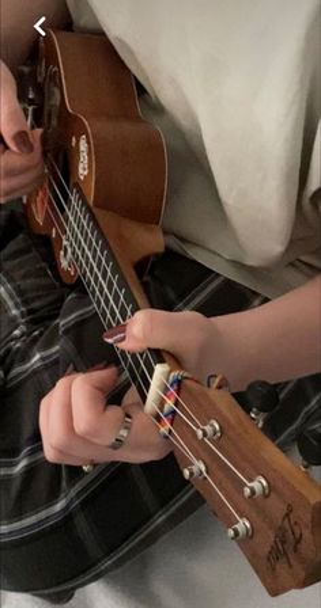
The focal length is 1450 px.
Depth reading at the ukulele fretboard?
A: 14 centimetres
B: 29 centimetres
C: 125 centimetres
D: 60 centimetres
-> C
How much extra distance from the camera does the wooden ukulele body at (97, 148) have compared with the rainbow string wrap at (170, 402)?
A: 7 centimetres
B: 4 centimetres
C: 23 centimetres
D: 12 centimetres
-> C
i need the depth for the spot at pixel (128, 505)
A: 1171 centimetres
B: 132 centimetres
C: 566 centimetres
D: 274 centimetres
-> B
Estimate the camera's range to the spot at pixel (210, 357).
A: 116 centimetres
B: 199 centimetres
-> A
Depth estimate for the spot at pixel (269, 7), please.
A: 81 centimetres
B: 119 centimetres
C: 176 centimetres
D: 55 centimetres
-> B
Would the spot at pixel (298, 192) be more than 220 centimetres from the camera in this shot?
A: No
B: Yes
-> A
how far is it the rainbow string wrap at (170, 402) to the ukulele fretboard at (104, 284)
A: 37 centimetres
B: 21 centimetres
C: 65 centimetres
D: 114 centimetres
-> B
